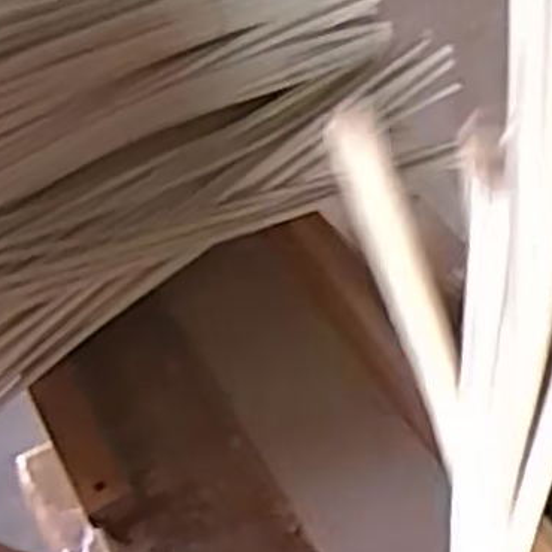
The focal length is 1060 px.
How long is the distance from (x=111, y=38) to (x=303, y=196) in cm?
17.8

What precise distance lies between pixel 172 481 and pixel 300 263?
179 millimetres

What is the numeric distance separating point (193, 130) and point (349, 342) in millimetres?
218

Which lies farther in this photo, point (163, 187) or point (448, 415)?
point (163, 187)

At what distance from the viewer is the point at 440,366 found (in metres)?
0.21

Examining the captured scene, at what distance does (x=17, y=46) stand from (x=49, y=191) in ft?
0.34

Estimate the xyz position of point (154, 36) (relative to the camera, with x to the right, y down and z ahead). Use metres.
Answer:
(-0.089, -0.174, 0.779)

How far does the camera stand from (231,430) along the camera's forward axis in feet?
2.43

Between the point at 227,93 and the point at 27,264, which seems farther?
the point at 227,93

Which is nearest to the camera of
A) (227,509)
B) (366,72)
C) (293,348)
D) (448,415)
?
(448,415)

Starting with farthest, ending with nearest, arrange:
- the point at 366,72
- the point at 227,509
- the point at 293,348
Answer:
the point at 366,72 → the point at 293,348 → the point at 227,509

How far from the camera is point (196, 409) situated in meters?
0.77

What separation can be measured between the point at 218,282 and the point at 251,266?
0.090ft

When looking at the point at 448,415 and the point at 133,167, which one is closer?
the point at 448,415

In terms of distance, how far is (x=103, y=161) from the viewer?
2.648 feet

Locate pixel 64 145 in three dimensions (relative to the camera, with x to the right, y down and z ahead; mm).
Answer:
(-154, -95, 781)

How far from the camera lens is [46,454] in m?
0.89

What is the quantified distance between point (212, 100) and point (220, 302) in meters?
0.17

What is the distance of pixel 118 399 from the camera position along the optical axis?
0.78m

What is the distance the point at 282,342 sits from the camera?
2.507 feet

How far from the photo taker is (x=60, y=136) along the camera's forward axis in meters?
0.78

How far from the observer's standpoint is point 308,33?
2.732 ft

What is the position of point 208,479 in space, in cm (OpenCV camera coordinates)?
(-4.6, 13.9, 71.8)
